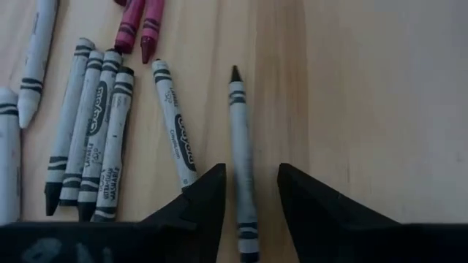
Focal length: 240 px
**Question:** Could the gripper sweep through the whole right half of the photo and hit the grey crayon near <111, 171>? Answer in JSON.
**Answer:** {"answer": "no"}

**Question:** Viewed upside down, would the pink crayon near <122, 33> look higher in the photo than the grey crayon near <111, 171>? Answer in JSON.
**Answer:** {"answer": "no"}

